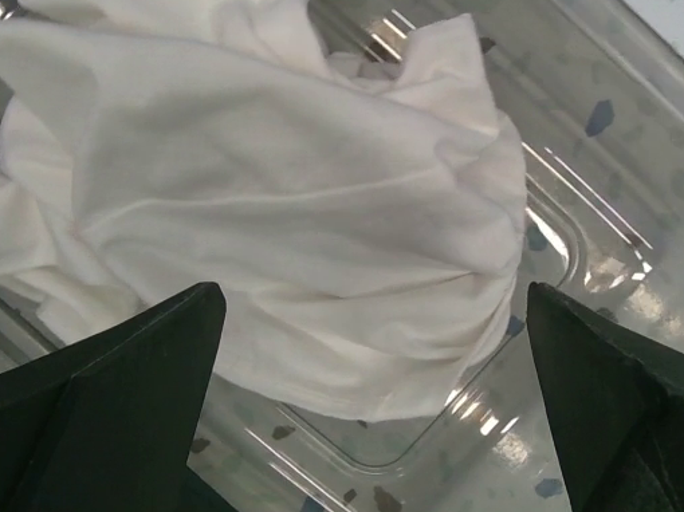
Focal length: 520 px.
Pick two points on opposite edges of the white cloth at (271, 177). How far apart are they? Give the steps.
True size: about 21.1 cm
Opposite edges: (12, 103), (519, 248)
Size in pixels = sqrt((519 - 12)^2 + (248 - 103)^2) = 527 px
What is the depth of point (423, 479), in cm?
29.7
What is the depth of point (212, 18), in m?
0.184
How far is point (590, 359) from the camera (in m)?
0.100
